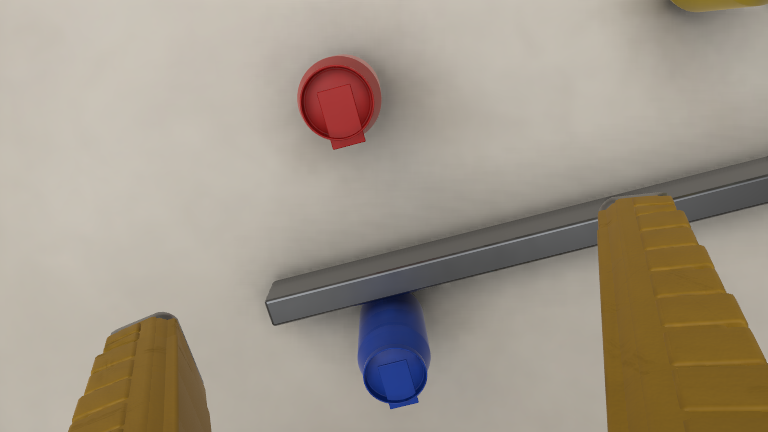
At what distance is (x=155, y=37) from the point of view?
0.938 feet

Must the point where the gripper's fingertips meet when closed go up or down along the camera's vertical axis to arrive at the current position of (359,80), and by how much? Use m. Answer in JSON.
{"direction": "up", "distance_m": 0.078}

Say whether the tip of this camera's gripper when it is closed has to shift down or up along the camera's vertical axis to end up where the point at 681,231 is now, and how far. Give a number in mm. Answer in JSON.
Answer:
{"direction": "up", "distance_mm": 21}

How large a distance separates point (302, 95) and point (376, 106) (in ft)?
0.101

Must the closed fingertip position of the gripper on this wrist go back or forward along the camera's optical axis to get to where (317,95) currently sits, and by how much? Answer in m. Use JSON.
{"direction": "forward", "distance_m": 0.061}

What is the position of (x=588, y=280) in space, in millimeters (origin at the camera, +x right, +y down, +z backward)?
(118, 37, -328)

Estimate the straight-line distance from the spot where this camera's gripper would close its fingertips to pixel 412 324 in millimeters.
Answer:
116

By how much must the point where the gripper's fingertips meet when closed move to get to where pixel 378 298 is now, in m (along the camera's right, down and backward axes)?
(-0.005, 0.019, -0.132)

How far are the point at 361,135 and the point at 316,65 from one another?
0.113 ft

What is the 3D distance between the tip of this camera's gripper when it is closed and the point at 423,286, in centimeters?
13.2

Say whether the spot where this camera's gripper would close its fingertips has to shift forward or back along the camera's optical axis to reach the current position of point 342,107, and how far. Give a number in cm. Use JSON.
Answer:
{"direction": "forward", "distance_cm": 6.2}

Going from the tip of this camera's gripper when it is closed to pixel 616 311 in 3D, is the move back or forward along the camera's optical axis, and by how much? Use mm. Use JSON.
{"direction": "back", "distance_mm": 62}

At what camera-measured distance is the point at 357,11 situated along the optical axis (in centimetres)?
28.4

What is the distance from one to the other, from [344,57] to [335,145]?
0.121 feet

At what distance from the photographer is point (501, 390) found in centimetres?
34.8

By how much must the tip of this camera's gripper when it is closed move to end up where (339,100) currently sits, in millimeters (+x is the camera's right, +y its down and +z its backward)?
(-20, -71, -61)

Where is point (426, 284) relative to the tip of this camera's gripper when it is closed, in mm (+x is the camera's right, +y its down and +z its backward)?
(20, 12, -130)

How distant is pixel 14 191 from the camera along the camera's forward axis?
0.308 meters

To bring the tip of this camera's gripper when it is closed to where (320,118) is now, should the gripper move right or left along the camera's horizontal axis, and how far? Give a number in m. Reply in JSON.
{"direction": "left", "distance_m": 0.028}

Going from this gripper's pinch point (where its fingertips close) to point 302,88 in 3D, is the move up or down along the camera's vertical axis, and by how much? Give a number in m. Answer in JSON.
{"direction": "up", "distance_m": 0.075}
